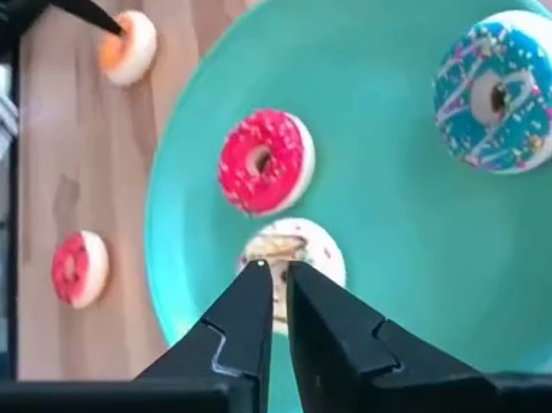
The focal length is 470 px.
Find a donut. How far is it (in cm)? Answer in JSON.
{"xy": [511, 74], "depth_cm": 13.6}
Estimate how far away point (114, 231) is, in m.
0.307
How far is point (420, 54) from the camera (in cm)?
18.3
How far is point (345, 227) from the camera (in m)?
0.194
